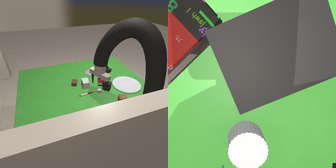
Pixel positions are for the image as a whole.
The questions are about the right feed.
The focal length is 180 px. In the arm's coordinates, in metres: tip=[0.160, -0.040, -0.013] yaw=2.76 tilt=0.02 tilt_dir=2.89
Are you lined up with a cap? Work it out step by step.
Cap: at (247, 145)
Where the gripper would land: (236, 151)
Offset right in the image: about 0.007 m
Offset up in the image: about 0.004 m
Image right, in the arm's axes = (cos(yaw), sin(yaw)) = (cos(2.76), sin(2.76)) = (-0.928, 0.372)
Image up, in the arm's axes = (-sin(yaw), cos(yaw)) = (-0.372, -0.928)
Move = offset right * image right + offset up * image up = 0.007 * (-0.928, 0.372) + 0.004 * (-0.372, -0.928) = (-0.008, -0.001) m
Goal = tip + move = (0.160, -0.040) + (-0.008, -0.001) = (0.152, -0.041) m
Distance to move = sqrt((-0.008)^2 + (-0.001)^2) = 0.008 m
Lined up (within 0.02 m)? 0.008 < 0.02, so yes
